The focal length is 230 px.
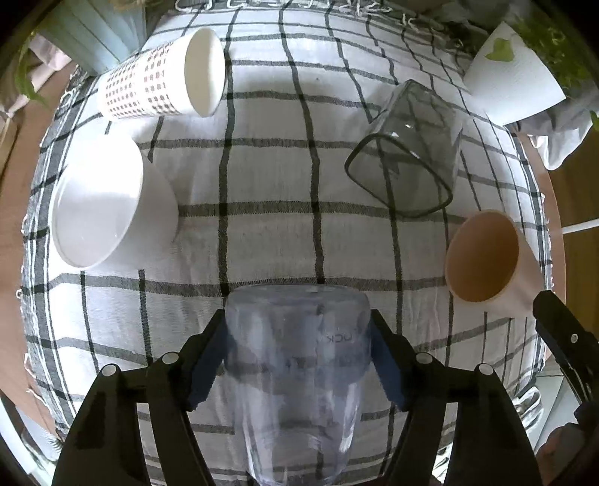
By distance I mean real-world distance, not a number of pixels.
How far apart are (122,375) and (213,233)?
0.101 metres

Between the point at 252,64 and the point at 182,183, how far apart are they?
0.451 feet

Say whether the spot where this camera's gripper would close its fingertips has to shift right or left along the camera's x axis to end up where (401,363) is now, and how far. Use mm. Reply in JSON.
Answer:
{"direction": "right", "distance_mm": 38}

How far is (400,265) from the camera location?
6.15 inches

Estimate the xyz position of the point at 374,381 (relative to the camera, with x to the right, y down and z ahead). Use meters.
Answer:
(0.057, 0.094, 0.144)

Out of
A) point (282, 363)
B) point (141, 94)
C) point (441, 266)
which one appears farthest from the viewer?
point (441, 266)

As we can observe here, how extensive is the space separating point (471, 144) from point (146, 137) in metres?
0.331

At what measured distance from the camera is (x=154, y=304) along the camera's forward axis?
0.422 feet

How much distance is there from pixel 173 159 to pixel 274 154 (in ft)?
0.244

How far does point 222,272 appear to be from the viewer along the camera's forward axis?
0.138 m

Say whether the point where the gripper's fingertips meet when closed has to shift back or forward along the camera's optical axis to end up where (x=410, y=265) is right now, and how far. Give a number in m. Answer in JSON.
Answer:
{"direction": "forward", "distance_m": 0.027}

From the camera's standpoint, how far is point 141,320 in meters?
0.126

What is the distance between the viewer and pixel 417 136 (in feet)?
0.354

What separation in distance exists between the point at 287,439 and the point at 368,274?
0.375 feet

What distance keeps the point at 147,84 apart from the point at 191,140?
0.191 ft

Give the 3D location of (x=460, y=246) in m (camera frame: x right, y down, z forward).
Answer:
(0.132, -0.006, 0.153)

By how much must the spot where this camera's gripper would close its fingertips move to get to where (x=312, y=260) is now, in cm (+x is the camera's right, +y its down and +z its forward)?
(1.0, -3.1, 1.7)

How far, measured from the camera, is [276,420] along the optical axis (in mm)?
73

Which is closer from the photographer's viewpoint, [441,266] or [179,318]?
[179,318]

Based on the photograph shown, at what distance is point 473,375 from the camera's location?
0.060 m

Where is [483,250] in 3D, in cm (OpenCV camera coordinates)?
(14.3, -0.3, 13.5)

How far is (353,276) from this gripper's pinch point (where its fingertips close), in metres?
0.047

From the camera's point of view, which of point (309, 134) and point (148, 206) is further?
point (309, 134)

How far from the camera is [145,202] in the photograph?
0.083 metres

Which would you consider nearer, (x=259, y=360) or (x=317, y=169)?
(x=259, y=360)

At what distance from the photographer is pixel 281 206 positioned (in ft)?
0.485

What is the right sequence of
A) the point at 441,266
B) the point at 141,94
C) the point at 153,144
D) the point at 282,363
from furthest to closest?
the point at 441,266 → the point at 153,144 → the point at 141,94 → the point at 282,363
